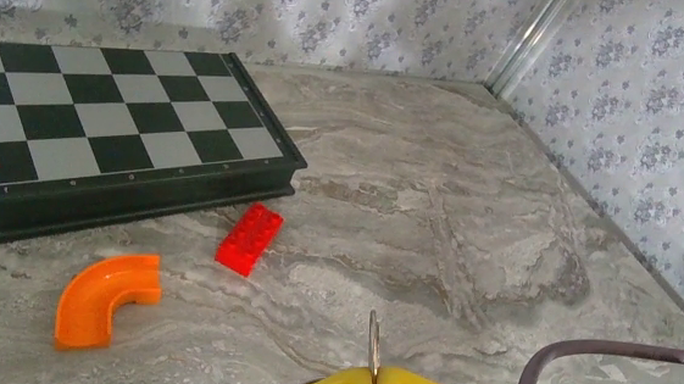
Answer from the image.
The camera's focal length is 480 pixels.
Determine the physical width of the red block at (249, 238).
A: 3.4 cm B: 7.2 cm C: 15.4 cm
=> A
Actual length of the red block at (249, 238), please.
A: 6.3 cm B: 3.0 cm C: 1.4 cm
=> A
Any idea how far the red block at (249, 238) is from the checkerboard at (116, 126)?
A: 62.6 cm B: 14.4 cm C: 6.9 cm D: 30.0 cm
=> B
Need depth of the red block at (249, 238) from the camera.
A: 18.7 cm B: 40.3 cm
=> B
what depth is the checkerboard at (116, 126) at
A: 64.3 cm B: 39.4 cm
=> B
